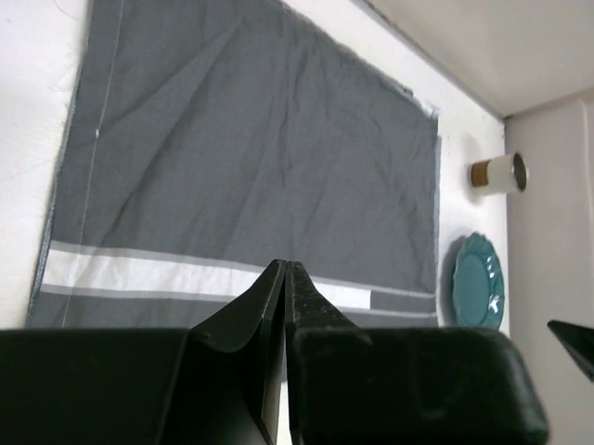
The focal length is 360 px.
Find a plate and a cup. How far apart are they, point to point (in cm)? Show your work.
Plate: at (477, 292), depth ≈ 68.5 cm
Cup: at (504, 173), depth ≈ 65.9 cm
Offset across the image ≈ 22.5 cm
Depth offset = 68.5 - 65.9 = 2.6 cm
Distance = sqrt(offset across the image^2 + depth offset^2) = sqrt(22.5^2 + 2.6^2) = 22.6 cm
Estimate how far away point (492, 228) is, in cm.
76.6
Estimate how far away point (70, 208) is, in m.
0.270
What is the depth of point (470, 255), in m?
0.676
